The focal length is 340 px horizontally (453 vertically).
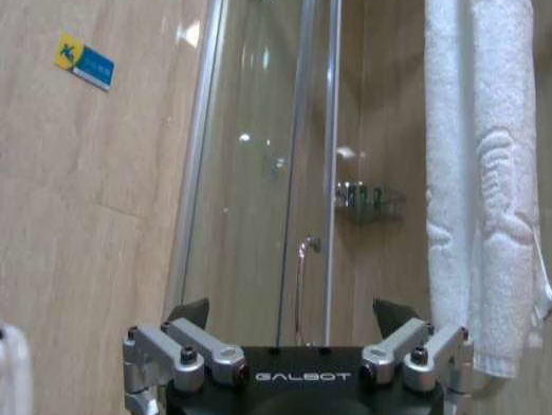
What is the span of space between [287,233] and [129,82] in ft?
1.677

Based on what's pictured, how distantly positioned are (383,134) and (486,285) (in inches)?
44.40

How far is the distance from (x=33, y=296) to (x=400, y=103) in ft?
4.456

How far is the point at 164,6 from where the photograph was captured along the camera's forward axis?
930 millimetres

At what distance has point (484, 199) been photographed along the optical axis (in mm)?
415

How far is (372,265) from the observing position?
1.385 meters

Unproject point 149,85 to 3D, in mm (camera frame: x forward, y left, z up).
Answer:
(884, 324, 237)

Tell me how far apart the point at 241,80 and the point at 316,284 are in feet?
2.021

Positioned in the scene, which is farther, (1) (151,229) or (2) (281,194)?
(1) (151,229)

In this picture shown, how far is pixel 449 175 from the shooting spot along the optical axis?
50.5 centimetres

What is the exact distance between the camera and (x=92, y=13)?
799 mm

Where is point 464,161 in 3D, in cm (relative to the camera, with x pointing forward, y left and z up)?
(49.1, -27.0, 5.0)

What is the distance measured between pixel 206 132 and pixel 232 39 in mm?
253

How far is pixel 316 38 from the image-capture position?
2.335 ft

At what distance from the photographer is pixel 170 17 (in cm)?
94.1

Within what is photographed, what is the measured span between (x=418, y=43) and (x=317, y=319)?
1202 millimetres

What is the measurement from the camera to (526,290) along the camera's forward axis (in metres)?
0.380

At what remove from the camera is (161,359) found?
0.133 metres

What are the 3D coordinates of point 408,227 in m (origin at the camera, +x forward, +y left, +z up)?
(1.303, -0.503, -0.053)

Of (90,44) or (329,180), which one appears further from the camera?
(90,44)

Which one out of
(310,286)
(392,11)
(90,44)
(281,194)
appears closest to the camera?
(310,286)

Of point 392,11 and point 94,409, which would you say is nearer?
point 94,409

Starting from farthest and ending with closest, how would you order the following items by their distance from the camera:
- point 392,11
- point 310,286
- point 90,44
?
1. point 392,11
2. point 90,44
3. point 310,286
